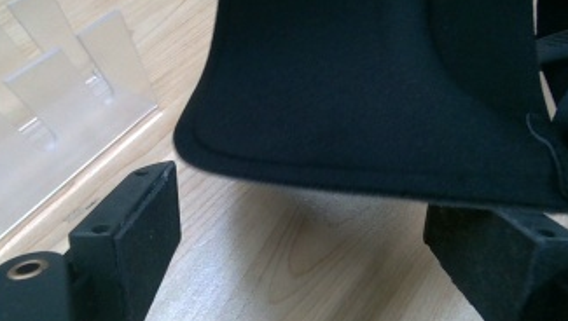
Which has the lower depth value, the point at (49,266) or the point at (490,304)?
the point at (49,266)
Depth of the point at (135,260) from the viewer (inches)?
3 inches
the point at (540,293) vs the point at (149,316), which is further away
the point at (149,316)
